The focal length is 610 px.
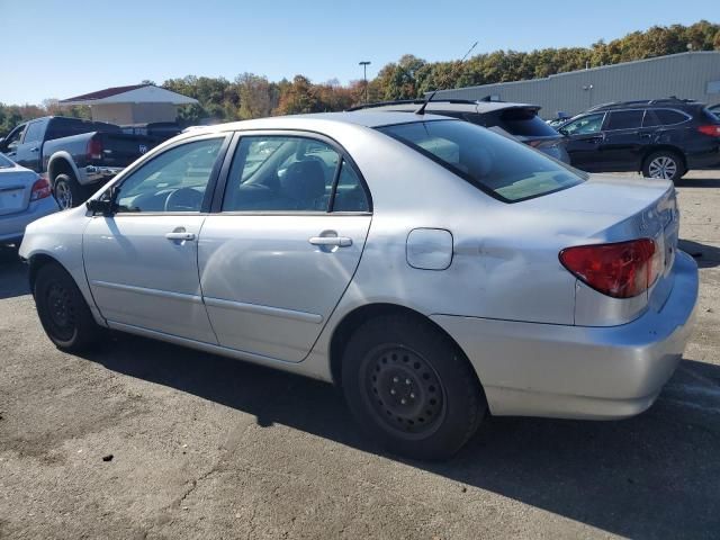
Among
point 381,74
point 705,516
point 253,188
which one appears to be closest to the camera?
point 705,516

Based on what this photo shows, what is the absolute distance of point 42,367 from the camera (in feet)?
15.1

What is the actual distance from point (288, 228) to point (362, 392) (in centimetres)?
94

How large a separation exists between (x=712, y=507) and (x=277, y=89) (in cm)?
7600

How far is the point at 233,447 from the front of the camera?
10.9ft

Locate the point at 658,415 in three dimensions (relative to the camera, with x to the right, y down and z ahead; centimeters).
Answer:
(164, 80, 336)

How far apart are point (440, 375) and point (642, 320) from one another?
2.93 ft

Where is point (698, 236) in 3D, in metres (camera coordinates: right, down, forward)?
(4.09, -0.40, 7.39)

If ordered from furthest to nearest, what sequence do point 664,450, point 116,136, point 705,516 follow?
point 116,136 → point 664,450 → point 705,516

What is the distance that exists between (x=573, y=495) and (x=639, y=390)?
0.60m

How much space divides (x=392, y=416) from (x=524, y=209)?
1.21 m

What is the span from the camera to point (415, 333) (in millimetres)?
2836

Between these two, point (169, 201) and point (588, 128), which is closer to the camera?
point (169, 201)

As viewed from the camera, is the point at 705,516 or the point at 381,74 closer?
the point at 705,516

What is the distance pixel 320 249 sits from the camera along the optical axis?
10.1 feet

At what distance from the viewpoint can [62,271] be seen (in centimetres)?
457

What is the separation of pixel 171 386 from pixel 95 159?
320 inches

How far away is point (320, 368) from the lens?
3277mm

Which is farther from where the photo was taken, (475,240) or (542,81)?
(542,81)

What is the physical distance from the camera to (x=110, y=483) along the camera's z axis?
10.1 ft

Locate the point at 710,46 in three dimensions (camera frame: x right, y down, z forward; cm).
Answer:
(3352, -2136, 5847)

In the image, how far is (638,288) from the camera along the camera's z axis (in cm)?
251

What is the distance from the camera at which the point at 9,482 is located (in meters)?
3.16
